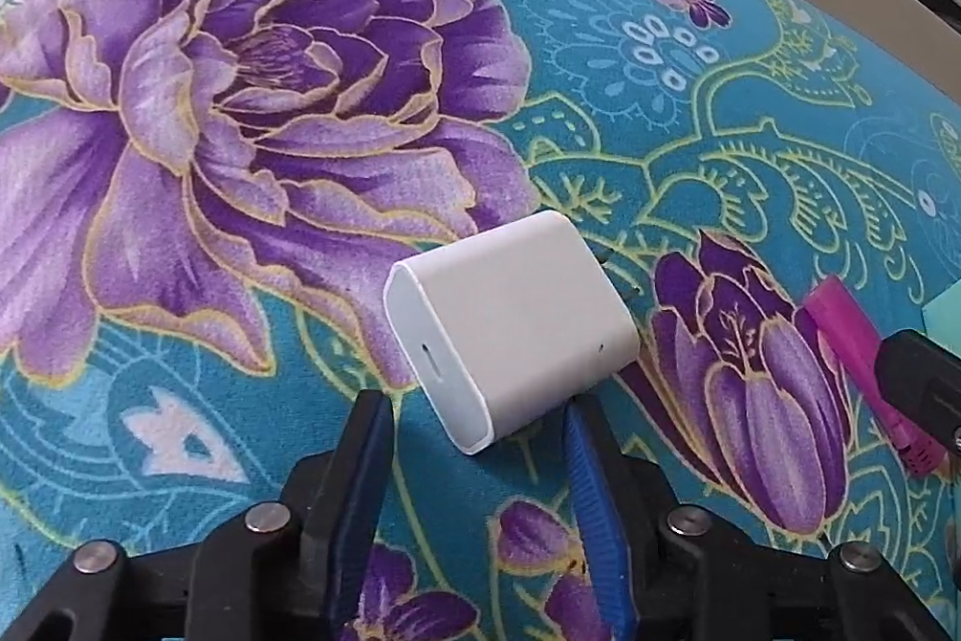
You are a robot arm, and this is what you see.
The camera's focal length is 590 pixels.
Toward the white charger seen at column 506, row 320, the teal floral cloth seen at column 76, row 181 must move in the image in this vertical direction: down.
The teal floral cloth seen at column 76, row 181, as compared with the white charger seen at column 506, row 320, is found further to the left in the image.
